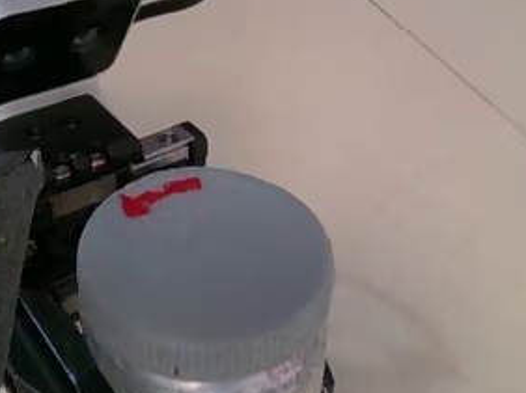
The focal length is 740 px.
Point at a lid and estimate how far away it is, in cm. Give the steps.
Pixel: (202, 263)
Edge pixels: (77, 266), (330, 282)
Size in the image = √((330 − 77)² + (282 − 266)²) = 254 px
True size ≈ 4.8 cm
Depth = focal length × true size / size in the image = 740 × 4.8 / 254 = 14.0 cm
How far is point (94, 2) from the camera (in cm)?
15.1
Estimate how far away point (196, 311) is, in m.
0.13
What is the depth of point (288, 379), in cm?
13.0
